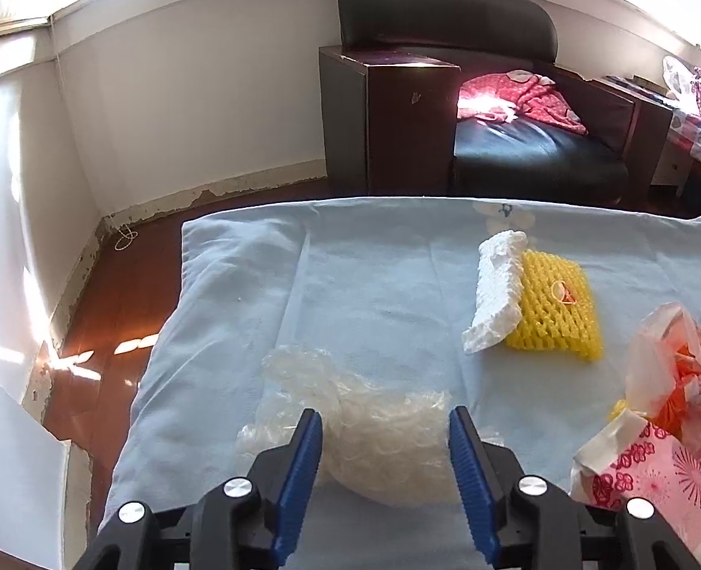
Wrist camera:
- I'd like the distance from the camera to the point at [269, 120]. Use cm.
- About 125 cm.
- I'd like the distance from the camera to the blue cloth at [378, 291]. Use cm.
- About 22 cm.
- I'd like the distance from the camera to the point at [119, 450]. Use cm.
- About 62 cm.
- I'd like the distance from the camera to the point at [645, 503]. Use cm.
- About 5 cm.
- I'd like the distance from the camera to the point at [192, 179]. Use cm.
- About 133 cm.
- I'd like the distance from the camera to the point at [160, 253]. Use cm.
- About 114 cm.
